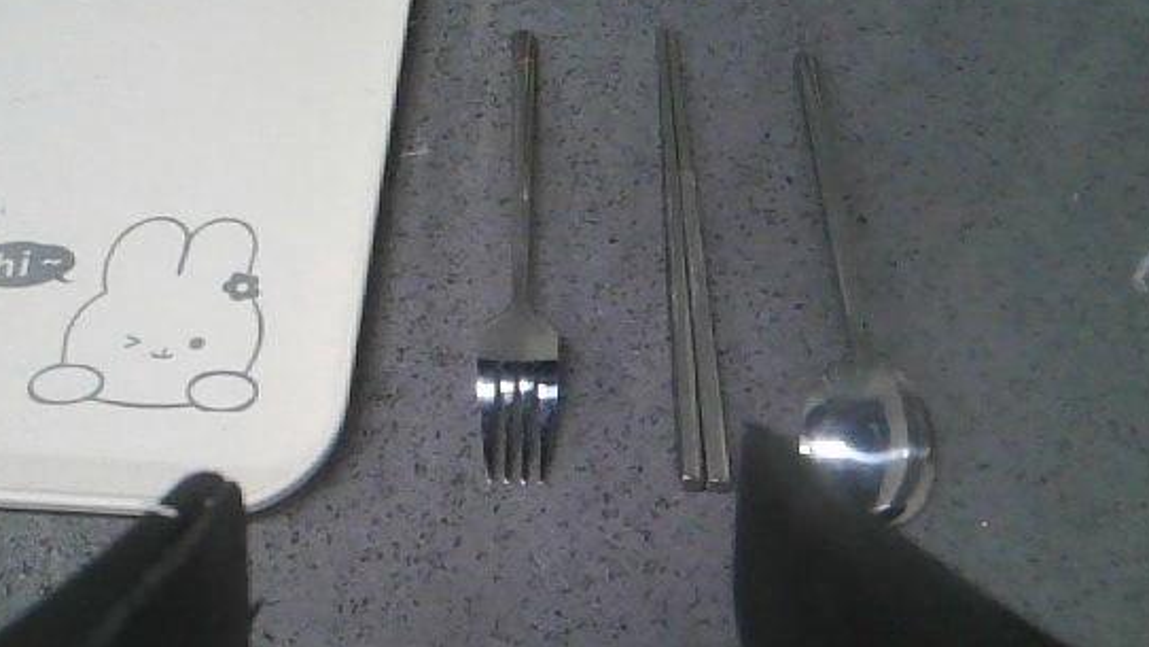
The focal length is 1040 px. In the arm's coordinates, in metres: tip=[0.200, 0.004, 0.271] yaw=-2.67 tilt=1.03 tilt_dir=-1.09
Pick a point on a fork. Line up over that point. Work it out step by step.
Fork: pixel (518, 342)
Where the gripper would land: below the picture
Error right in the picture ≈ 0.005 m
Error up in the picture ≈ 0.129 m
Picture right, in the arm's axes = (cos(yaw), sin(yaw)) = (cos(-2.67), sin(-2.67)) = (-0.891, -0.454)
Picture up, in the arm's axes = (-sin(yaw), cos(yaw)) = (0.454, -0.891)
Move = error right × picture right + error up × picture up = 0.005 × (-0.891, -0.454) + 0.129 × (0.454, -0.891) = (0.054, -0.117) m
New position = tip + move = (0.200, 0.004) + (0.054, -0.117) = (0.254, -0.113) m
Distance to move = √(0.054² + (-0.117)²) = 0.129 m
Lined up already (within 0.02 m)? 0.129 ≥ 0.02, so no
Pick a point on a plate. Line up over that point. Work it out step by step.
Plate: pixel (98, 113)
Where the gripper would land: below the picture
Error right in the picture ≈ -0.144 m
Error up in the picture ≈ 0.229 m
Picture right, in the arm's axes = (cos(yaw), sin(yaw)) = (cos(-2.67), sin(-2.67)) = (-0.891, -0.454)
Picture up, in the arm's axes = (-sin(yaw), cos(yaw)) = (0.454, -0.891)
Move = error right × picture right + error up × picture up = -0.144 × (-0.891, -0.454) + 0.229 × (0.454, -0.891) = (0.232, -0.139) m
New position = tip + move = (0.200, 0.004) + (0.232, -0.139) = (0.432, -0.135) m
Distance to move = √(0.232² + (-0.139)²) = 0.270 m
Lined up already (within 0.02 m)? 0.270 ≥ 0.02, so no
